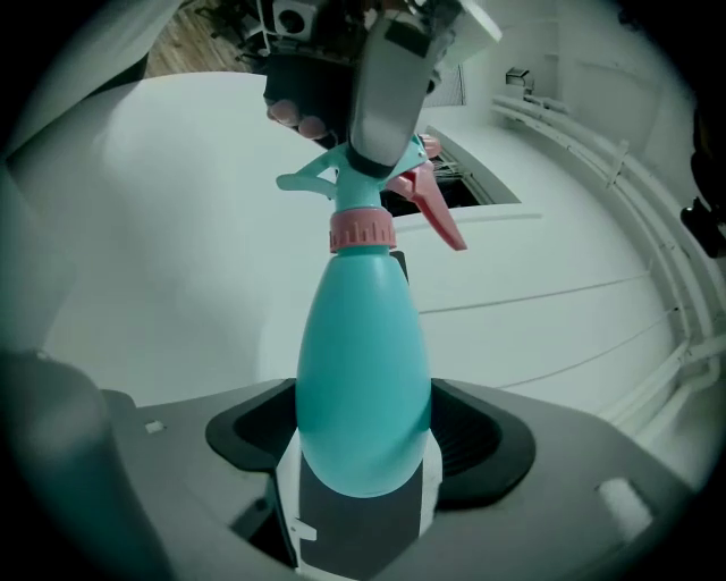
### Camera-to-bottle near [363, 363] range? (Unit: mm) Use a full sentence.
In camera coordinates, the bottle near [363, 363] has a depth of 74 mm.

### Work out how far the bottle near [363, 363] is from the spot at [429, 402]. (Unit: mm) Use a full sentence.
The Euclidean distance from the bottle near [363, 363] to the spot at [429, 402] measures 50 mm.

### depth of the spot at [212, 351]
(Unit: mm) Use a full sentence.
Relative to the camera, the spot at [212, 351] sits at a depth of 183 mm.

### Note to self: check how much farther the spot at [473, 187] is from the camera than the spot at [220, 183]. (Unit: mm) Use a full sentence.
The spot at [473, 187] sits deeper in the scene than the spot at [220, 183], by 1009 mm.

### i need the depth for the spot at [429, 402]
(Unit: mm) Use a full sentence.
The z-distance from the camera to the spot at [429, 402] is 84 mm.

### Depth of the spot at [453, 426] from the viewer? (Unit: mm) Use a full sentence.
The range from the camera to the spot at [453, 426] is 67 mm.

